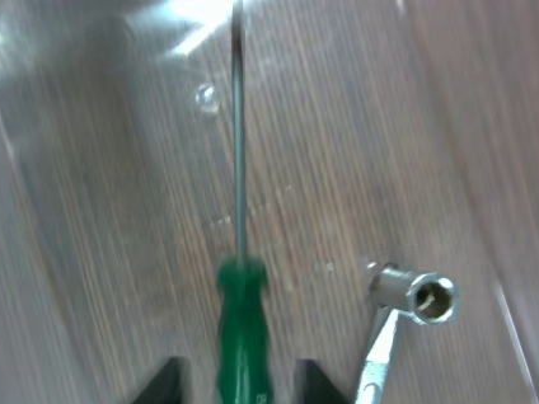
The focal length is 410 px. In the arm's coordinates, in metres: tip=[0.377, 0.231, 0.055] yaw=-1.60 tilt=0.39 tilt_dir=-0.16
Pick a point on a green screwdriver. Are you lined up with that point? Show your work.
Green screwdriver: at (243, 376)
Spot straight below the gripper: (233, 309)
Offset right in the image ~ 0.004 m
Offset up in the image ~ -0.026 m
Image right, in the arm's axes = (cos(yaw), sin(yaw)) = (cos(-1.60), sin(-1.60)) = (-0.029, -1.000)
Image up, in the arm's axes = (-sin(yaw), cos(yaw)) = (1.000, -0.029)
Move = offset right * image right + offset up * image up = 0.004 * (-0.029, -1.000) + (-0.026) * (1.000, -0.029) = (-0.026, -0.003) m
Goal = tip + move = (0.377, 0.231) + (-0.026, -0.003) = (0.351, 0.228) m
Length of the move = sqrt((-0.026)**2 + (-0.003)**2) = 0.026 m
Lined up (within 0.02 m)? 0.026 >= 0.02, so no
